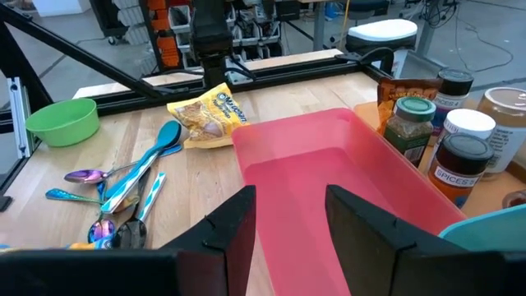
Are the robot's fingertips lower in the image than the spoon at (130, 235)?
no
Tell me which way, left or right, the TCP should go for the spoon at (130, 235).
left
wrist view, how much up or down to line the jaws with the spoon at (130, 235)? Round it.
down 15 cm
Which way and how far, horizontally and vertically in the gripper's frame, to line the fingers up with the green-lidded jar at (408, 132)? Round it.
right 16 cm, down 4 cm
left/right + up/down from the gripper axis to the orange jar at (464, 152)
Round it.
right 18 cm, down 4 cm
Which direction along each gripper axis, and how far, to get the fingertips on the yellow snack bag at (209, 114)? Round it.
left 10 cm, down 5 cm, forward 35 cm
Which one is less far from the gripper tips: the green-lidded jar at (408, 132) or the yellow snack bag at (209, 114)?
the green-lidded jar
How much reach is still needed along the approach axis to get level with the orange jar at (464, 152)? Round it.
14 cm
